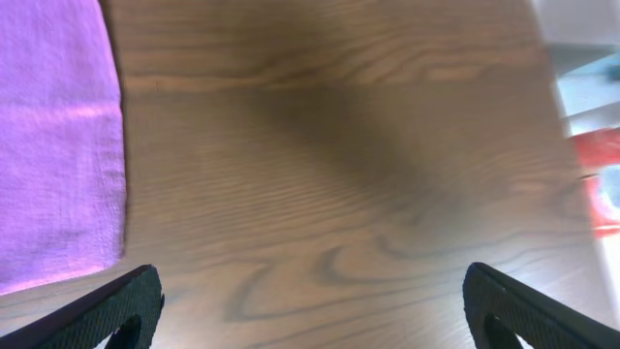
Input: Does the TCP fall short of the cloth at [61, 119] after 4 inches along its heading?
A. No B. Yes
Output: B.
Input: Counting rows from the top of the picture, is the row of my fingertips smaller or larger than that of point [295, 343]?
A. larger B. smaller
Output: B.
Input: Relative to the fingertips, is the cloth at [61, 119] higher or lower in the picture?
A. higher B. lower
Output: A.
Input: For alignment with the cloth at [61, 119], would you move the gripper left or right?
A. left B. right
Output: A.
